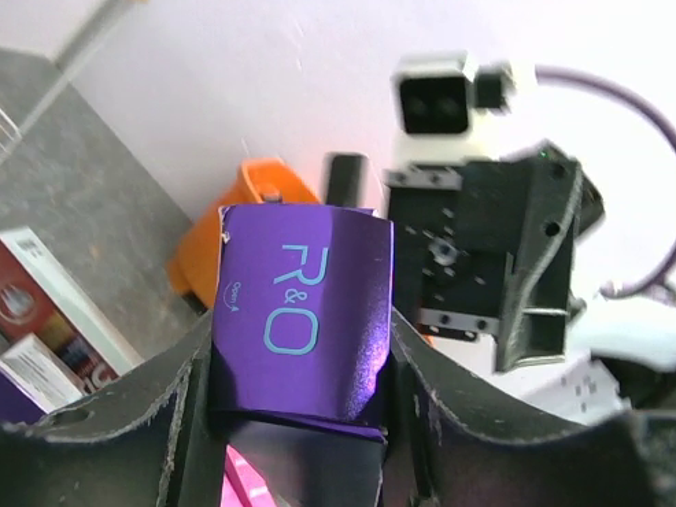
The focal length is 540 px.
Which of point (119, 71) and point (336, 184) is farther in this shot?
point (119, 71)

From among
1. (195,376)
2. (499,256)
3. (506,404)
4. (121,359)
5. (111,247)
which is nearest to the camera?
(506,404)

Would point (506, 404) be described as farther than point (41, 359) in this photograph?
No

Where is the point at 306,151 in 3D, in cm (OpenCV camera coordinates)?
(-5.1, -16.4, 86.0)

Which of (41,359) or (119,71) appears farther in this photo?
(119,71)

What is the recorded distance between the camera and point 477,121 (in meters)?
0.312

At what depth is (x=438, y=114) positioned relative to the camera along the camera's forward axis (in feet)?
1.024

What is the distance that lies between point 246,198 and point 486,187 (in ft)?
1.246

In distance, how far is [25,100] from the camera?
26.92 inches

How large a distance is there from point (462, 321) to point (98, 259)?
443 millimetres

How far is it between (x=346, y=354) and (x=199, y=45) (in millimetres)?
839

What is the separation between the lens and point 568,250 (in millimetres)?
269

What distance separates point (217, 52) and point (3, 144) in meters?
0.374

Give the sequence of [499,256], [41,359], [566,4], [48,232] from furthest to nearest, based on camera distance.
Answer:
[566,4] > [48,232] > [41,359] > [499,256]

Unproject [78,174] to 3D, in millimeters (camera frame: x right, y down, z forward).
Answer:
(-334, -102, 672)

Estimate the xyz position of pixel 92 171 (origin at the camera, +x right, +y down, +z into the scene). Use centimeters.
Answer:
(-32.9, -10.9, 70.0)

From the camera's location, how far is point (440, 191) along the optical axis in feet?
1.047

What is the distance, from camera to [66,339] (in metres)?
0.411

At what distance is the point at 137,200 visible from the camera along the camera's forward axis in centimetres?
75.2

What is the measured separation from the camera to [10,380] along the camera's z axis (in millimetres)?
352

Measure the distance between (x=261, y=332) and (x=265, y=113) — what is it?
2.576 ft

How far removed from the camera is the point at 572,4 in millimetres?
774

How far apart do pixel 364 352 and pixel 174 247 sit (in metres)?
0.680
